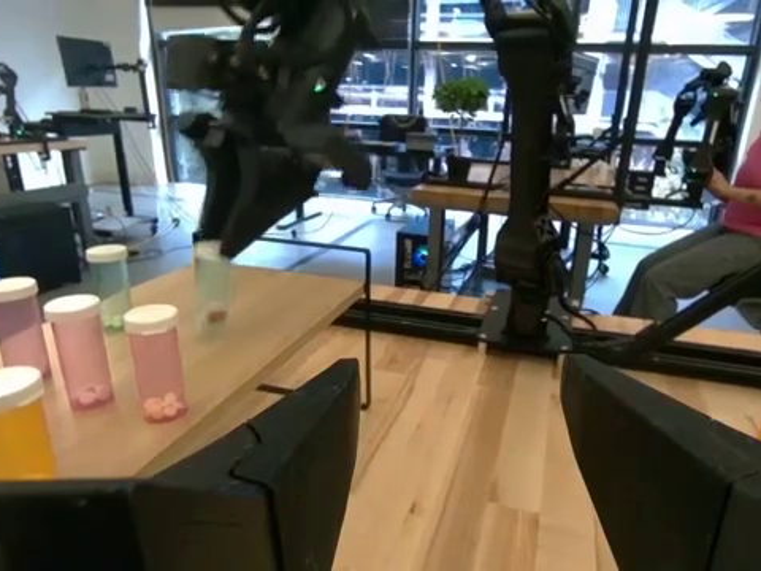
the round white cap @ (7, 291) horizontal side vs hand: Left
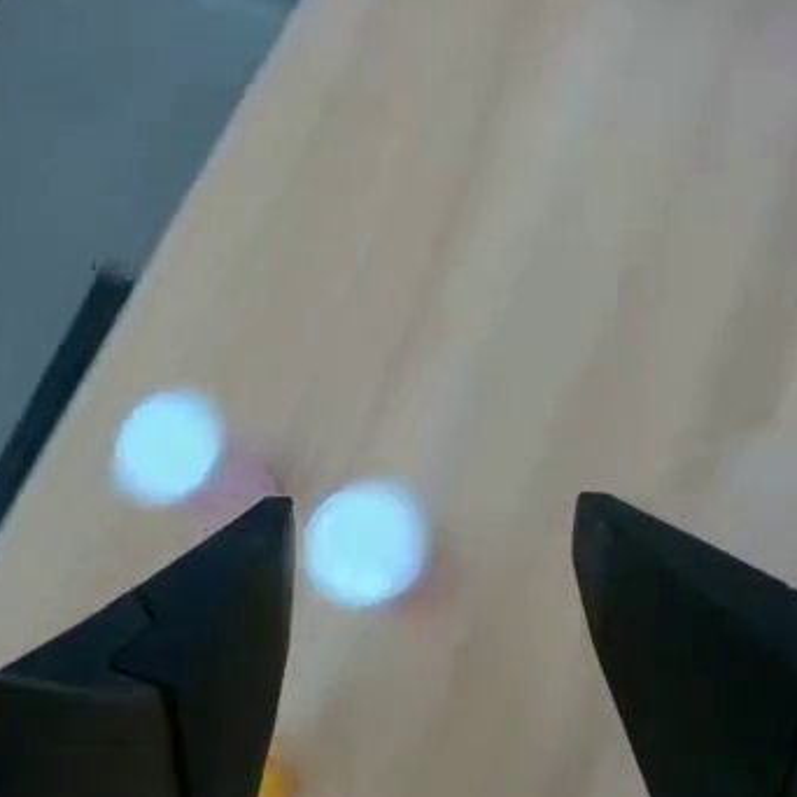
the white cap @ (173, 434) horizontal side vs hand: Left
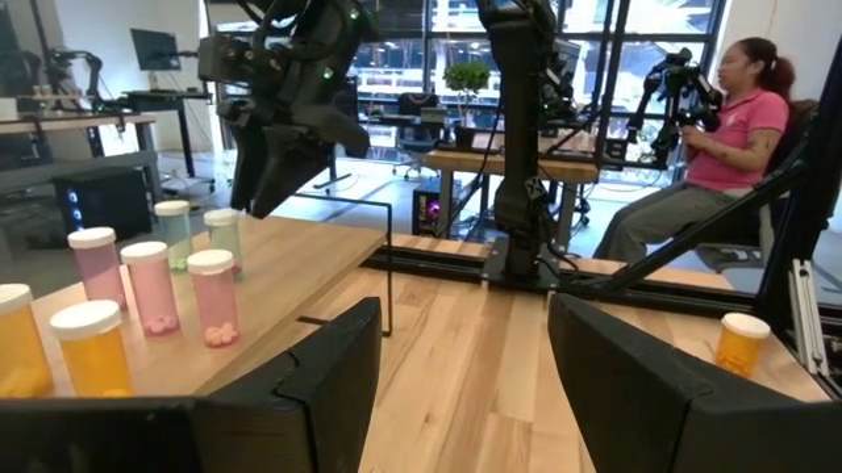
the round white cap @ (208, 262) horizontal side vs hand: Left
